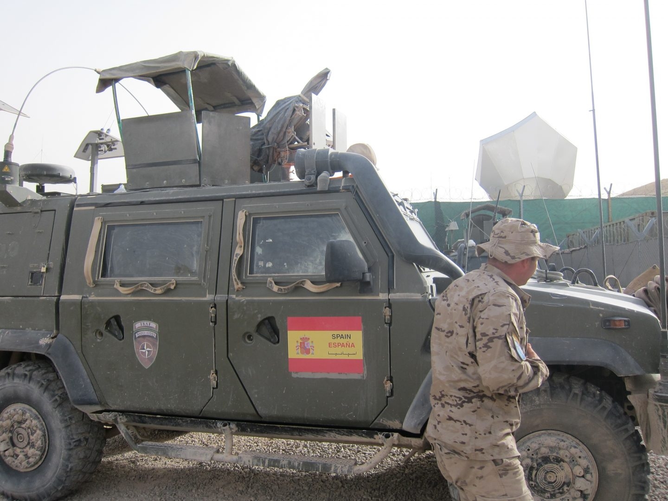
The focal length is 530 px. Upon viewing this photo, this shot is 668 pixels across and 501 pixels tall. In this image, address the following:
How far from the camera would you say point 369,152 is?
182 inches

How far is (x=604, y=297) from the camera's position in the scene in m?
3.17

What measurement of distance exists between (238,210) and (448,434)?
1.95 m

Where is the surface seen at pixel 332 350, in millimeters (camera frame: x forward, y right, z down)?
(3189, -10, 605)

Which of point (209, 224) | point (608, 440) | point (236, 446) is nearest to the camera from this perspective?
point (608, 440)

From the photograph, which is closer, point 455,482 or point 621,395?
point 455,482

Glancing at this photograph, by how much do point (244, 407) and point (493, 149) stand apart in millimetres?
30733

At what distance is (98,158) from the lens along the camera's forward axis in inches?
224

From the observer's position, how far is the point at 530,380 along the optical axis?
7.14 ft

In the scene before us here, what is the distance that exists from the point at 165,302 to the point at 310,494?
1702 mm

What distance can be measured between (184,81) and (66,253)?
179cm

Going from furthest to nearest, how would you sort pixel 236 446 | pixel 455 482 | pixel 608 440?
pixel 236 446 → pixel 608 440 → pixel 455 482

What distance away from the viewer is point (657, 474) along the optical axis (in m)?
3.82

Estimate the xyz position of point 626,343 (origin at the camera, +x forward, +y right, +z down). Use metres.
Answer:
(2.92, 1.62, 0.51)

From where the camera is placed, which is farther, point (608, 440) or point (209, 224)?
point (209, 224)

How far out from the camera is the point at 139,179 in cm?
400

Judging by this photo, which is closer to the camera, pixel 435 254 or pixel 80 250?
pixel 435 254

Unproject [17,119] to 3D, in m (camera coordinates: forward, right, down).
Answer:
(5.25, -3.16, -1.30)

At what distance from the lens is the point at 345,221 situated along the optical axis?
327 cm

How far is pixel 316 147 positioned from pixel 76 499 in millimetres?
3204

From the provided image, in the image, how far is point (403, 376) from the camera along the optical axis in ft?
10.1

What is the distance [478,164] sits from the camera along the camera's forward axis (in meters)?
33.0

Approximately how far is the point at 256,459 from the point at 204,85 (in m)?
3.34
